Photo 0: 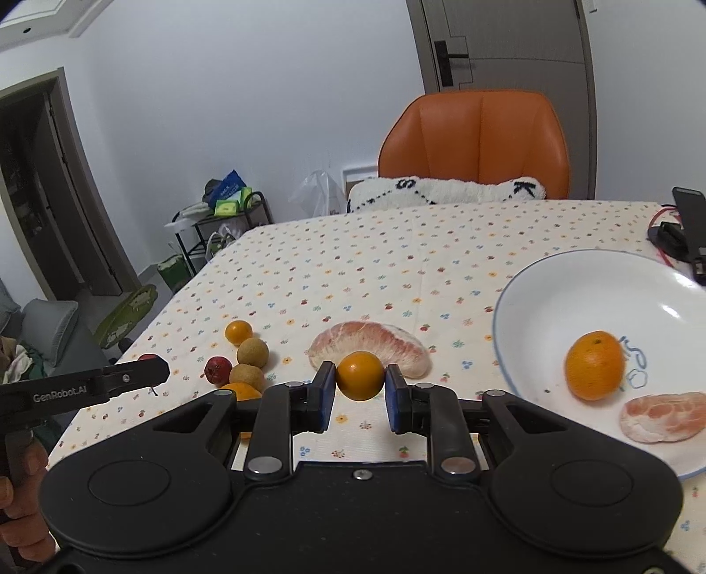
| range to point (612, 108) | 98.7 cm |
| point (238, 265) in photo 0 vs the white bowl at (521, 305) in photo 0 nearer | the white bowl at (521, 305) in photo 0 |
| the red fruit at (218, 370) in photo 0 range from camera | 23.9 cm |
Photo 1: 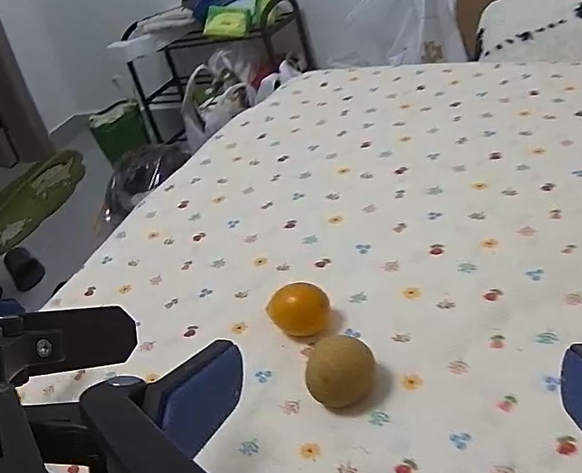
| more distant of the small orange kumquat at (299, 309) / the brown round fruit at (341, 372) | the small orange kumquat |
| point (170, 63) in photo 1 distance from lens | 215.9 cm |
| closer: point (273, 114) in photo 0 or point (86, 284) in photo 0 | point (273, 114) in photo 0 |
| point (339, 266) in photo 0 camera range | 37.1 cm |
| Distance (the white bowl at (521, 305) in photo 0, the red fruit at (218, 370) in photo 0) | 23.5 cm |
